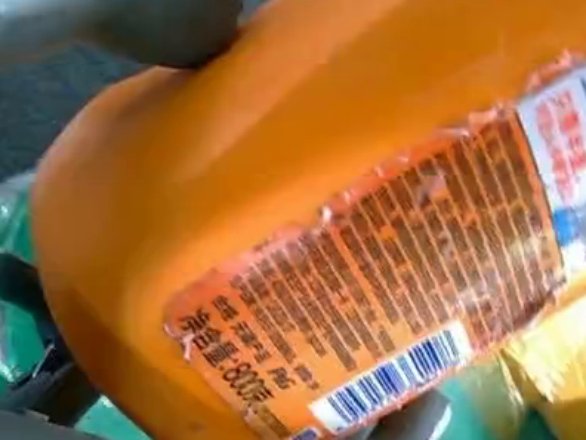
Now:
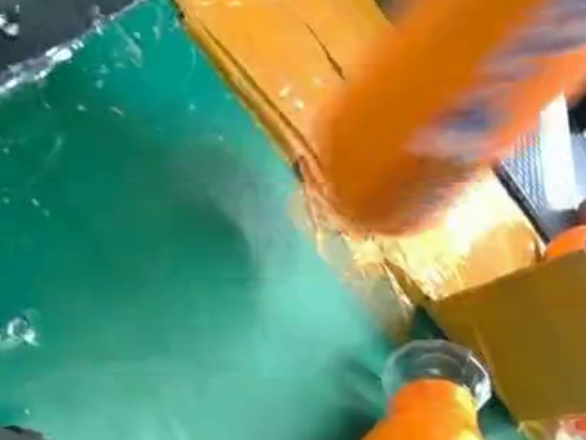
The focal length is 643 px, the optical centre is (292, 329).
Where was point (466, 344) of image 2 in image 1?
out of view
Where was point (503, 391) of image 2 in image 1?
out of view
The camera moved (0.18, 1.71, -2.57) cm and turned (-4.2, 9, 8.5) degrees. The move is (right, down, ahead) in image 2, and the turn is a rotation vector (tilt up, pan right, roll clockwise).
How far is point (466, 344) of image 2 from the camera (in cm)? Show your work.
In image 1: out of view, so can't triangulate
Depth by eye ≈ 48.4 cm
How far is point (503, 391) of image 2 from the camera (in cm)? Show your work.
In image 1: out of view, so can't triangulate
Depth by eye ≈ 49.7 cm
